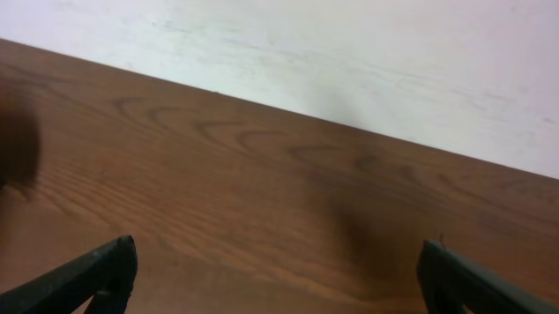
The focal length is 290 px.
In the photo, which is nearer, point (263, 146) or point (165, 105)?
point (263, 146)

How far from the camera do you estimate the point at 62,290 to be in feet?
0.210

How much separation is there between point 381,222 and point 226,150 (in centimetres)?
31.6

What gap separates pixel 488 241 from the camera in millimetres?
490

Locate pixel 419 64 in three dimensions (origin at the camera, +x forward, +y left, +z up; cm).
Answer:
(47.3, -23.2, 15.3)

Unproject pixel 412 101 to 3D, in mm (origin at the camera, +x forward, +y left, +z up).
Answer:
(531, -246, 102)

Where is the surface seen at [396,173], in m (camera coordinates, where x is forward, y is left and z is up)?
(0.559, -0.228, -0.032)

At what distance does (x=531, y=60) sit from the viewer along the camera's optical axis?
422mm

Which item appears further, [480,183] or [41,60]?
[41,60]

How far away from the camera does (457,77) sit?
0.470 meters

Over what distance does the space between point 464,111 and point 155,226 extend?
573 millimetres

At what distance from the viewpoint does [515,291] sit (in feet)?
0.206

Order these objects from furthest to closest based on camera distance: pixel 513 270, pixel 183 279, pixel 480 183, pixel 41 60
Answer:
1. pixel 41 60
2. pixel 480 183
3. pixel 513 270
4. pixel 183 279

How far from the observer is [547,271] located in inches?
18.41

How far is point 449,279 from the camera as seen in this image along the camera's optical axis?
0.079 meters

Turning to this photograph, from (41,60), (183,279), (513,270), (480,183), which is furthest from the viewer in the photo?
(41,60)

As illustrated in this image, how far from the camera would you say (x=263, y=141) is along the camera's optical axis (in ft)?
1.911

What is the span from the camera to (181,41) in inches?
22.40

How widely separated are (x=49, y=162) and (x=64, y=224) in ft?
0.459

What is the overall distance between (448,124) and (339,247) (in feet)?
1.041

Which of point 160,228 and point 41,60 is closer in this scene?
point 160,228

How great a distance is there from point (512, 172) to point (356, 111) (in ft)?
1.111

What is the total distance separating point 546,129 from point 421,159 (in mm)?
203
